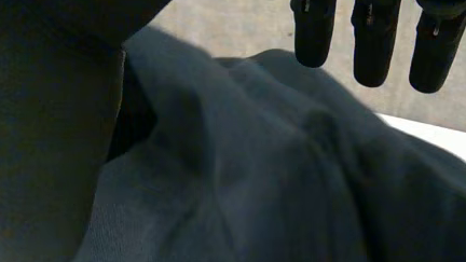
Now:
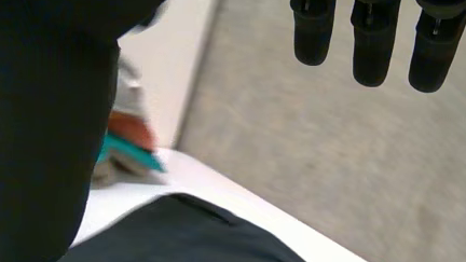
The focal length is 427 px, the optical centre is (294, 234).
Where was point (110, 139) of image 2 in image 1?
hidden
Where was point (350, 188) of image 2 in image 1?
[337, 43]
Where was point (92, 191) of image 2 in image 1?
hidden
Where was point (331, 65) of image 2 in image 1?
out of view
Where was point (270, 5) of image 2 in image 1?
out of view
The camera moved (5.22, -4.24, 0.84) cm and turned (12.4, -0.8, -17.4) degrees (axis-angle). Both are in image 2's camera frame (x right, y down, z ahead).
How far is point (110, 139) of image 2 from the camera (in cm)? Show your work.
In image 1: hidden, so can't triangulate
Depth by eye ≈ 58.6 cm
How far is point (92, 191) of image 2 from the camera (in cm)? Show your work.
In image 1: hidden, so can't triangulate
Depth by eye ≈ 54.5 cm
